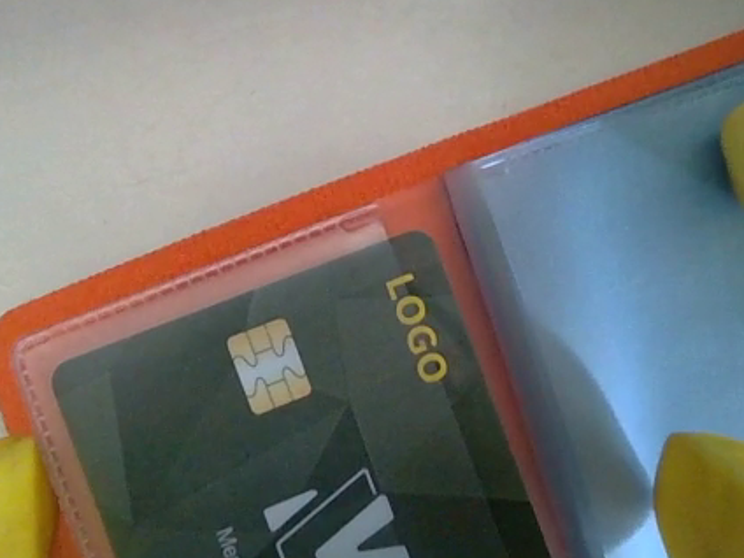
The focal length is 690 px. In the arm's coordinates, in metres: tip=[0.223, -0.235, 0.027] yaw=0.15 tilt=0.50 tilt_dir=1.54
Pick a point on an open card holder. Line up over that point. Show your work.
Open card holder: pixel (622, 304)
Spot straight below the gripper: (350, 463)
Error right in the picture ≈ 0.042 m
Error up in the picture ≈ 0.021 m
Picture right, in the arm's axes = (cos(yaw), sin(yaw)) = (cos(0.15), sin(0.15)) = (0.989, 0.149)
Picture up, in the arm's axes = (-sin(yaw), cos(yaw)) = (-0.149, 0.989)
Move = error right × picture right + error up × picture up = 0.042 × (0.989, 0.149) + 0.021 × (-0.149, 0.989) = (0.038, 0.027) m
New position = tip + move = (0.223, -0.235) + (0.038, 0.027) = (0.261, -0.208) m
Distance to move = √(0.038² + 0.027²) = 0.047 m
Lined up before the move (within 0.02 m)? 0.047 ≥ 0.02, so no
